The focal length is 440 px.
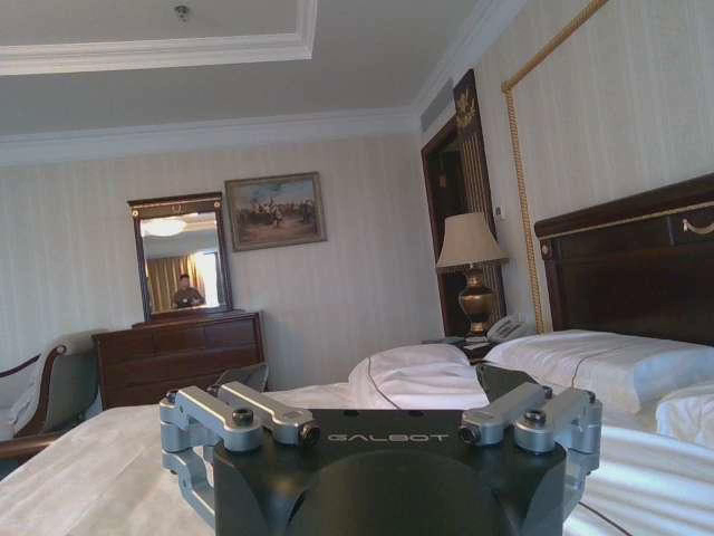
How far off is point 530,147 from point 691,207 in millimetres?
1011

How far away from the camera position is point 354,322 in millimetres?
3806

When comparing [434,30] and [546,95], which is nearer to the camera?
[546,95]

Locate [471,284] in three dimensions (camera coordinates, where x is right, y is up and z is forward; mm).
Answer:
(718, -70, 2615)

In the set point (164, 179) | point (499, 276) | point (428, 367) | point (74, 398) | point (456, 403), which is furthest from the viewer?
point (164, 179)

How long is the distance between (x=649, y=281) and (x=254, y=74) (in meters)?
2.632

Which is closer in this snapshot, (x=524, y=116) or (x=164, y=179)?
(x=524, y=116)

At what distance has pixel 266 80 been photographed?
3083 millimetres

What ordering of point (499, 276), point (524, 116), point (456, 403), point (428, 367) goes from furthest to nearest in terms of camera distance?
1. point (499, 276)
2. point (524, 116)
3. point (428, 367)
4. point (456, 403)

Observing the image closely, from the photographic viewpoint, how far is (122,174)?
3579 millimetres

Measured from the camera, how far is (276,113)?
3635mm

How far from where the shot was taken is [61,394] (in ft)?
9.541

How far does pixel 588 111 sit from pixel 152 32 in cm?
239.5

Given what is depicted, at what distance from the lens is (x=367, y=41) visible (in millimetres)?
2783

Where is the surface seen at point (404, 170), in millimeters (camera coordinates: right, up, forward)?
(477, 918, 3927)

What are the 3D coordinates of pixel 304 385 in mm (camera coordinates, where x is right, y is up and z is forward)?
(-401, -962, 3712)

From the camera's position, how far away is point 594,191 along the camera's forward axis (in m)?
1.835

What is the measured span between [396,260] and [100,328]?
98.48 inches

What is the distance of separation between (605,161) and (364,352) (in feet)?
8.246

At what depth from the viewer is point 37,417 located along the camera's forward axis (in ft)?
9.016

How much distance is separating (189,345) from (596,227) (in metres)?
2.673

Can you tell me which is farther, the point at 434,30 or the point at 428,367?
the point at 434,30

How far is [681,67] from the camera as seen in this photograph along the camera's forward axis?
1391 mm
